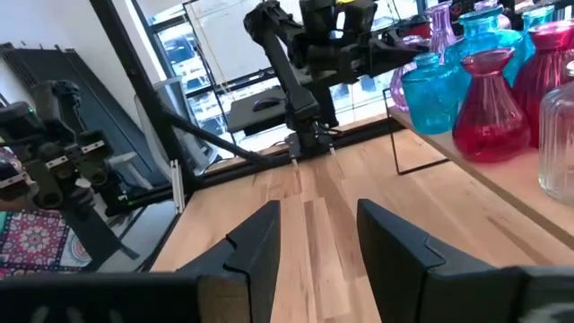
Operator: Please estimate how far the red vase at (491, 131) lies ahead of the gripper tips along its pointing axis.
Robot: 16.8 cm.
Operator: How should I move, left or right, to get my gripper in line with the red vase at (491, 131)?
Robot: Right.
